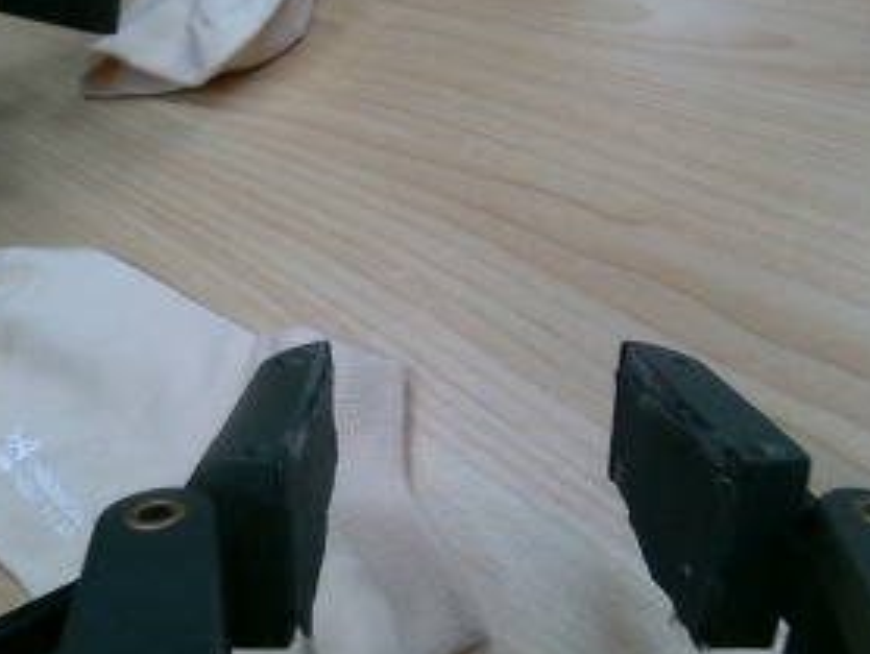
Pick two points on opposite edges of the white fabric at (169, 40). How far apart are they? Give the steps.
True span: about 7.5 cm
Opposite edges: (98, 40), (295, 40)
Apparent span = 295 - 98 = 197 px
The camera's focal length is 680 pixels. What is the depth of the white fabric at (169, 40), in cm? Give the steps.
Depth = focal length * true span / apparent span = 680 * 7.5 / 197 = 25.9 cm
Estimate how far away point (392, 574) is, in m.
0.14
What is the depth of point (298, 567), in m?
0.07
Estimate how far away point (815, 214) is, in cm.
17.6
